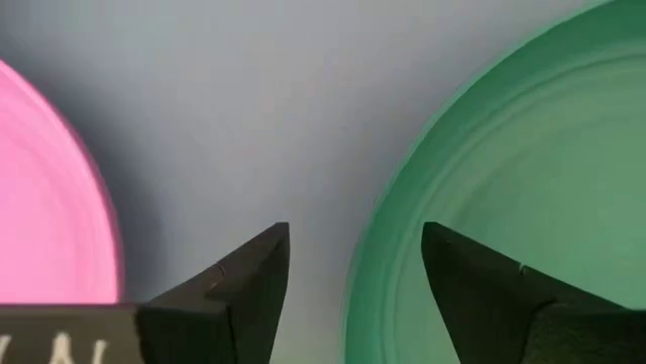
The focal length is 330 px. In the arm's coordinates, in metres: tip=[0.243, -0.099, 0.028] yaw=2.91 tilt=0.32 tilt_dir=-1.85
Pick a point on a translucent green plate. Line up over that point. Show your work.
Translucent green plate: pixel (523, 172)
Going straight down, the gripper lands at: (347, 225)
Error right in the picture ~ 0.070 m
Error up in the picture ~ 0.024 m
Picture right, in the arm's axes = (cos(yaw), sin(yaw)) = (cos(2.91), sin(2.91)) = (-0.973, 0.230)
Picture up, in the arm's axes = (-sin(yaw), cos(yaw)) = (-0.230, -0.973)
Move = error right * picture right + error up * picture up = 0.070 * (-0.973, 0.230) + 0.024 * (-0.230, -0.973) = (-0.074, -0.007) m
New position = tip + move = (0.243, -0.099) + (-0.074, -0.007) = (0.169, -0.106) m
Length of the move = sqrt((-0.074)**2 + (-0.007)**2) = 0.074 m
Lined up before moving (within 0.02 m)? 0.074 >= 0.02, so no
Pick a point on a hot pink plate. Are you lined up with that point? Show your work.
Hot pink plate: pixel (59, 237)
Going straight down, the gripper lands at: (347, 225)
Error right in the picture ~ -0.129 m
Error up in the picture ~ -0.005 m
Picture right, in the arm's axes = (cos(yaw), sin(yaw)) = (cos(2.91), sin(2.91)) = (-0.973, 0.230)
Picture up, in the arm's axes = (-sin(yaw), cos(yaw)) = (-0.230, -0.973)
Move = error right * picture right + error up * picture up = -0.129 * (-0.973, 0.230) + (-0.005) * (-0.230, -0.973) = (0.127, -0.025) m
New position = tip + move = (0.243, -0.099) + (0.127, -0.025) = (0.370, -0.124) m
Length of the move = sqrt(0.127**2 + (-0.025)**2) = 0.129 m
Lined up (within 0.02 m)? 0.129 >= 0.02, so no
